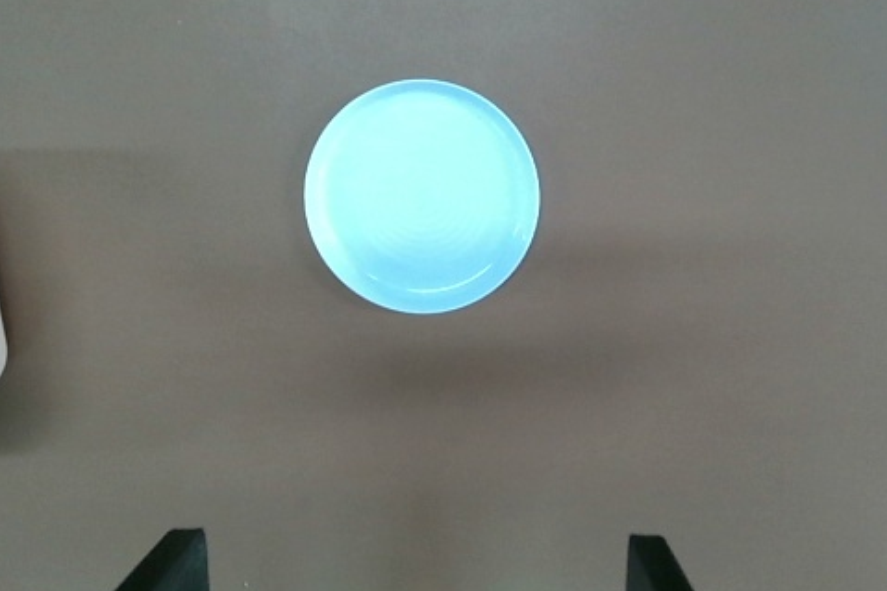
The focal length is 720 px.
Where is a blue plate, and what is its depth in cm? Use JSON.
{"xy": [423, 193], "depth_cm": 57.7}
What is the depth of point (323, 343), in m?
0.609
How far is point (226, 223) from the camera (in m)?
0.580
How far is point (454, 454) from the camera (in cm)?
64.0
